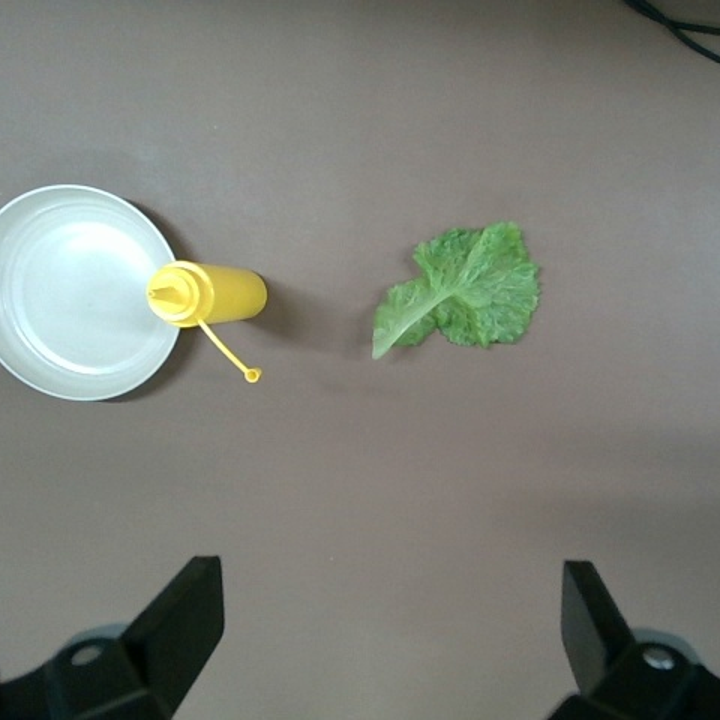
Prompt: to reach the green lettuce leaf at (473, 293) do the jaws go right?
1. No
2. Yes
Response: 2

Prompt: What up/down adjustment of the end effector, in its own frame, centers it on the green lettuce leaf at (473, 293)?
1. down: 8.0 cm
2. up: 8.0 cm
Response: 2

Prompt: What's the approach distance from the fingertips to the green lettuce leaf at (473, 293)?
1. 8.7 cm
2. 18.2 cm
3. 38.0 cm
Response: 3

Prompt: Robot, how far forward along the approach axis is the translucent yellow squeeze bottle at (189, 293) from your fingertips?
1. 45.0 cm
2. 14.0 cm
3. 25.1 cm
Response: 3

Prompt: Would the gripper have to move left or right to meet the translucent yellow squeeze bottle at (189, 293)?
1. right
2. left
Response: 2

